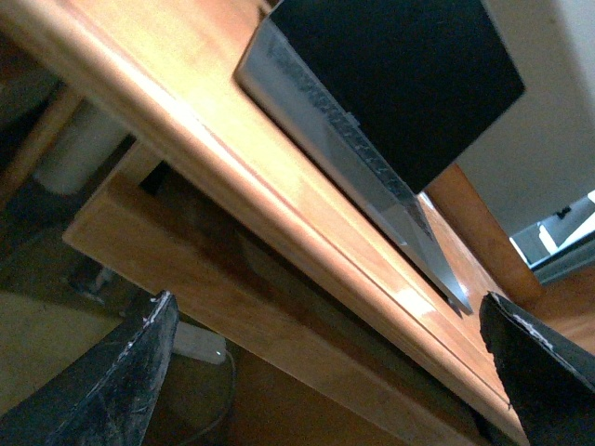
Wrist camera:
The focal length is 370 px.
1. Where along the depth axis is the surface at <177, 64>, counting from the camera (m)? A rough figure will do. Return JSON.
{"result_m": 0.19}
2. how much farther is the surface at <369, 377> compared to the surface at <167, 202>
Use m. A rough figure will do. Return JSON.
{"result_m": 0.07}
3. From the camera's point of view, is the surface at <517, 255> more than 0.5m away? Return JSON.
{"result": true}
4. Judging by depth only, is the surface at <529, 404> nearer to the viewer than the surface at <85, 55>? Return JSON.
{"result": true}
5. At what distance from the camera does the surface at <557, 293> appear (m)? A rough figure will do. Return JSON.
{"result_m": 0.82}
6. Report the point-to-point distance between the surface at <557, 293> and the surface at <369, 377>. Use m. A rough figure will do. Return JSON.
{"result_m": 0.76}
